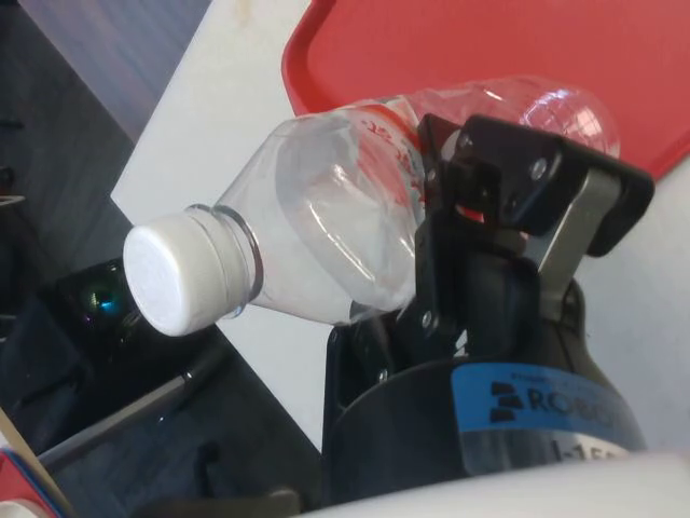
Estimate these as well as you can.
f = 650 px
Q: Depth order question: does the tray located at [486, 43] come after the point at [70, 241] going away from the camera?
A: No.
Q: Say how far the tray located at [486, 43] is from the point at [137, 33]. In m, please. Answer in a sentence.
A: The distance of the tray located at [486, 43] from the point at [137, 33] is about 0.371 metres.
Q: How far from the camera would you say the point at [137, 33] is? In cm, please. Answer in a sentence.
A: From where the picture was taken, the point at [137, 33] is about 64.9 centimetres away.
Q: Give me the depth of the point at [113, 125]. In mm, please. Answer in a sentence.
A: The estimated depth of the point at [113, 125] from the camera is 1839 millimetres.
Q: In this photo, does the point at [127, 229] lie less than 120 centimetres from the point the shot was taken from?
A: No.
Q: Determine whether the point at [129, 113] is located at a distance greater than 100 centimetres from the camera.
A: No.
